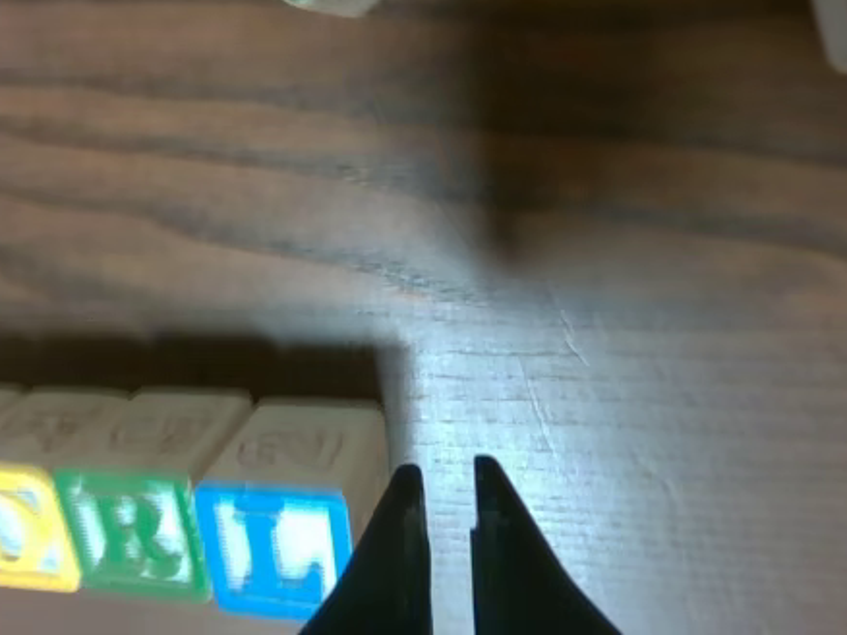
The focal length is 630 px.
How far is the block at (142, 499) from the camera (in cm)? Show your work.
True span ≈ 4.2 cm
Endpoints: (128, 592), (160, 392)
Apparent span = √((160 − 128)² + (592 − 392)²) = 203 px
Depth = focal length × true span / apparent span = 630 × 4.2 / 203 = 13.0 cm
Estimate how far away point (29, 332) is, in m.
0.15
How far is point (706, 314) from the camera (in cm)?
11.8
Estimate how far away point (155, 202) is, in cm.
13.0
